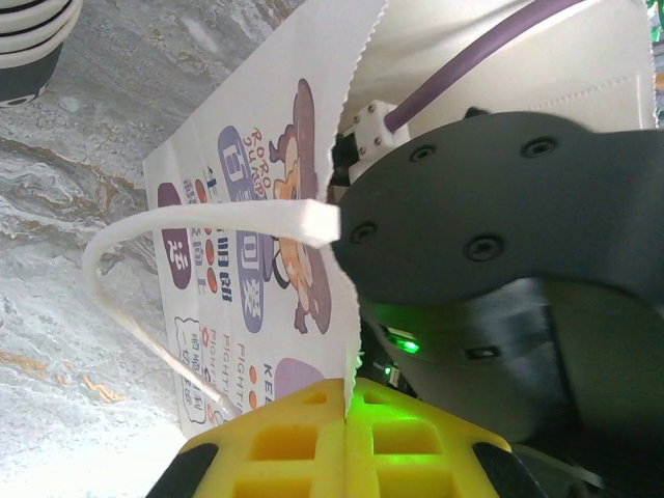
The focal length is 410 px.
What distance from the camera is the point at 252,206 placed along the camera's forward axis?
79 millimetres

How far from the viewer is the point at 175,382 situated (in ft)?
0.993

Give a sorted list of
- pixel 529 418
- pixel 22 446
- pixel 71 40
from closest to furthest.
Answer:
pixel 529 418, pixel 22 446, pixel 71 40

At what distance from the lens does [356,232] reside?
0.277ft

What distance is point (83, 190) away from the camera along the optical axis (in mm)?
274

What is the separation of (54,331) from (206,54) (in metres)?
0.234

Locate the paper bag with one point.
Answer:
[250, 270]

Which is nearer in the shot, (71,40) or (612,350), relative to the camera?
(612,350)

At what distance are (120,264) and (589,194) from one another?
295 millimetres

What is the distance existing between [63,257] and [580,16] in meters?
0.309

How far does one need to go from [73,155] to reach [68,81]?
50 millimetres

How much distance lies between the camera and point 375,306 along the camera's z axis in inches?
2.85

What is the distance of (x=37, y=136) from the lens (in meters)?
0.260

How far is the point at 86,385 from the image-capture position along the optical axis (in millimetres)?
272

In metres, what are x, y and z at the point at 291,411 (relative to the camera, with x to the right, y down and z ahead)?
(-0.008, 0.030, 0.074)

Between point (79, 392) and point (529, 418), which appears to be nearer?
point (529, 418)

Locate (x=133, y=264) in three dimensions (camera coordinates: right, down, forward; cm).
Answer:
(-14.6, 1.0, 29.1)

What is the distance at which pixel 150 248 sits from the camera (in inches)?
11.72
